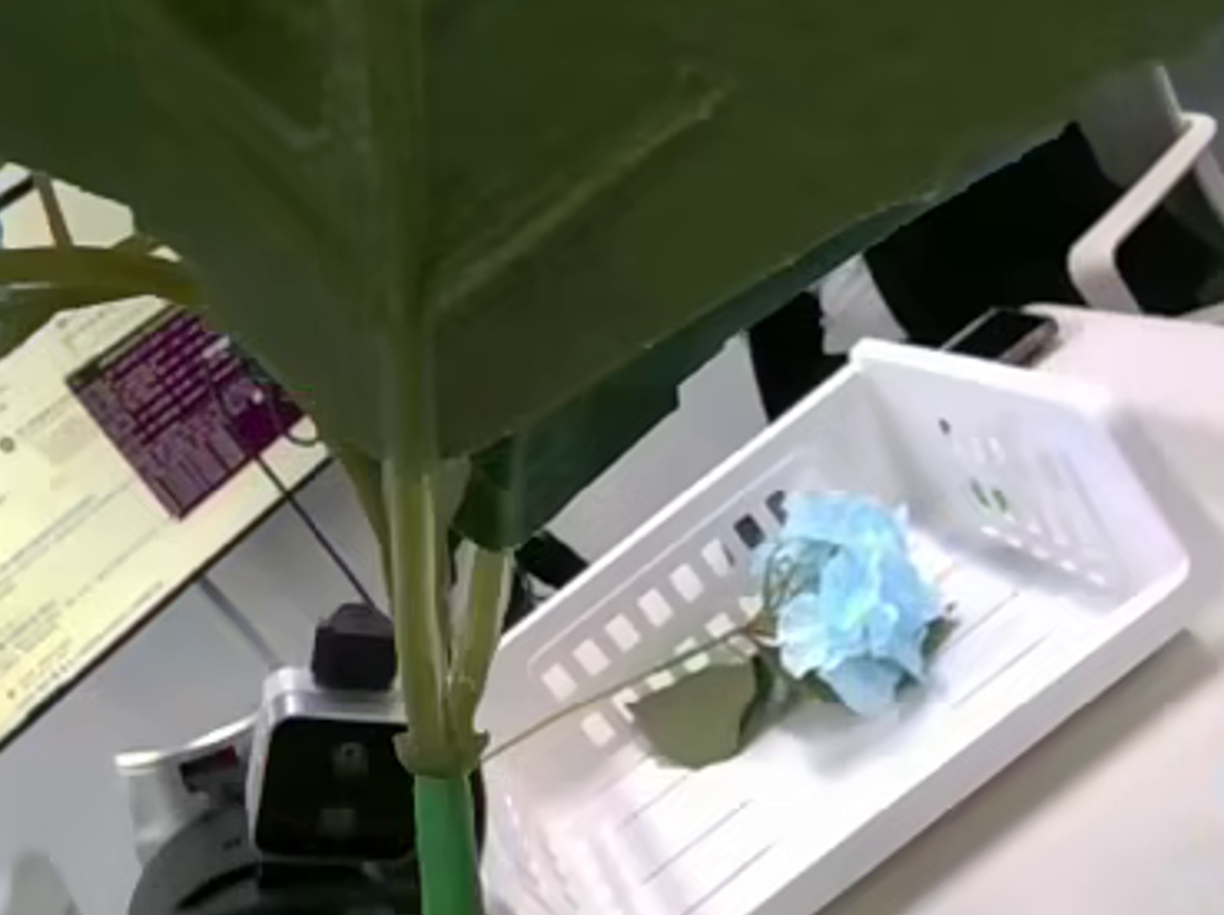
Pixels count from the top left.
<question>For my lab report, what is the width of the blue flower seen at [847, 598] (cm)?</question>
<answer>8.5 cm.</answer>
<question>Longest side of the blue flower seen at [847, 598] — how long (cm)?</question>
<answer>11.9 cm.</answer>
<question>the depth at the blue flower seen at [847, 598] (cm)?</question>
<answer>66.7 cm.</answer>
